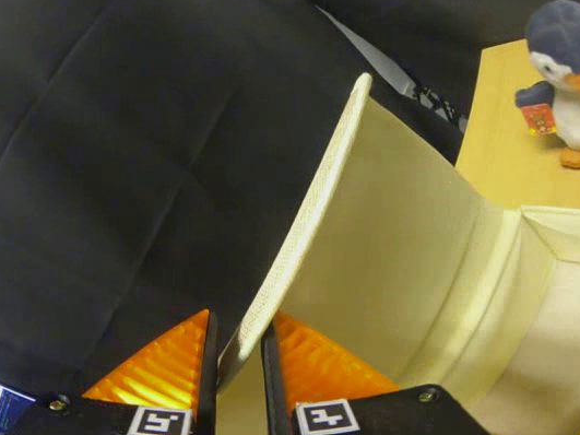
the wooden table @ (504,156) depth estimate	508 mm.
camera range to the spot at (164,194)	728 mm.
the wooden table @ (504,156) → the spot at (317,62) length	554 mm.
